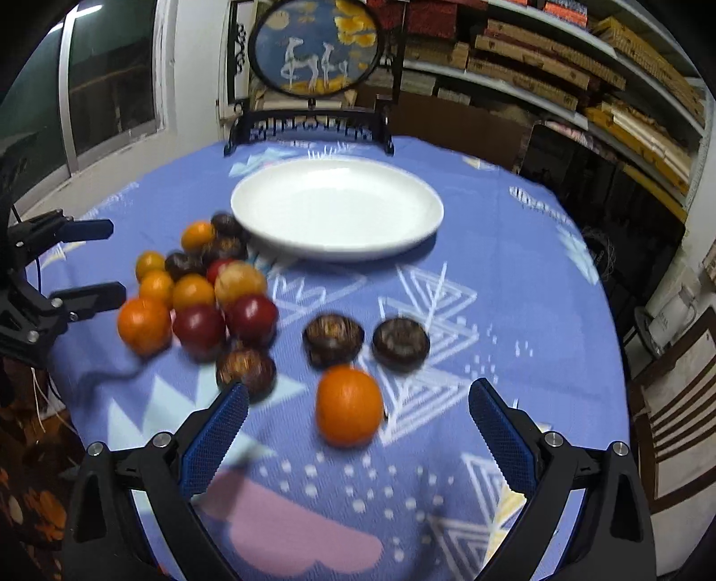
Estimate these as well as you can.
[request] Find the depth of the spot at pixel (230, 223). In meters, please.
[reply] It's about 0.252 m away.
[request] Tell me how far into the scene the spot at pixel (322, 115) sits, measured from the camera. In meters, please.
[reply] I'd say 0.532 m.
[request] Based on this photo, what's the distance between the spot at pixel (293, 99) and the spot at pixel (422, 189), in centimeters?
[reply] About 134.7 cm.
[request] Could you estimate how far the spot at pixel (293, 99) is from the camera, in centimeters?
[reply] The depth is 117.0 cm.
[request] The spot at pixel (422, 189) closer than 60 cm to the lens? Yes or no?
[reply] Yes.
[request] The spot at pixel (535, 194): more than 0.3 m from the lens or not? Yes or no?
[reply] Yes.
